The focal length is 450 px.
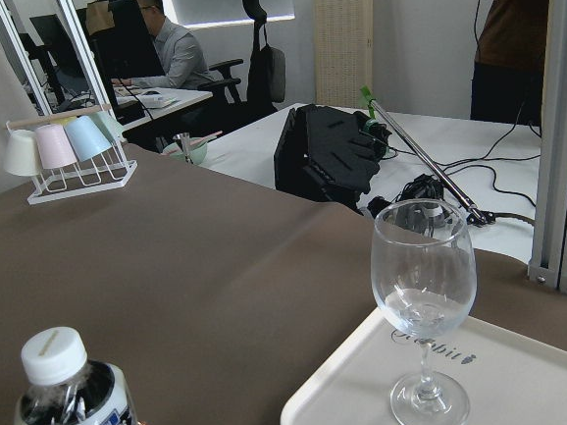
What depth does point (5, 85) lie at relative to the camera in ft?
5.22

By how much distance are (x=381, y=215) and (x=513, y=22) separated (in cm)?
116.6

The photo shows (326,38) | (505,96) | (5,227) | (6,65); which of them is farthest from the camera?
(326,38)

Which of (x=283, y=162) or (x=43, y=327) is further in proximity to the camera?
(x=283, y=162)

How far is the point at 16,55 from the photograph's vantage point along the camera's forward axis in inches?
64.66

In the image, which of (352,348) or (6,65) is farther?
(6,65)

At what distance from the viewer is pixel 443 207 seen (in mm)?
333

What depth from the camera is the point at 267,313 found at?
568 millimetres

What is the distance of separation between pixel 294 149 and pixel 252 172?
0.31 meters

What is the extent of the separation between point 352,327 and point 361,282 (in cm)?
8.1

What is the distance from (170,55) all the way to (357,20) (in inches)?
42.61

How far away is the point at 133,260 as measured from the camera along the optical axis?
74.7 cm

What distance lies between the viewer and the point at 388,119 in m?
1.19

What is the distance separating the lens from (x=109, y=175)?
3.631 ft

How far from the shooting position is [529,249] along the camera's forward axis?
2.388 feet

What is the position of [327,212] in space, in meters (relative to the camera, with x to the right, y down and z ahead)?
(0.072, 0.000, 0.742)

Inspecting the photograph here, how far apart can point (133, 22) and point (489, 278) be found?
1862 mm

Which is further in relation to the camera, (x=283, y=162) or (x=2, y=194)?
(x=2, y=194)

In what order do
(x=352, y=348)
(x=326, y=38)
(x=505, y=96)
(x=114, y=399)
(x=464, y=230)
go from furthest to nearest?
(x=326, y=38) > (x=505, y=96) > (x=352, y=348) > (x=464, y=230) > (x=114, y=399)

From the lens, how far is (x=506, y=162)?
1010mm

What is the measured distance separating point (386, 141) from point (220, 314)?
0.70 m

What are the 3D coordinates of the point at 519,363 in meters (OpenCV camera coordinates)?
(0.226, 0.145, 0.428)

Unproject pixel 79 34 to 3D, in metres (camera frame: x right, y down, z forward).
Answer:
(-0.527, -0.461, 1.191)
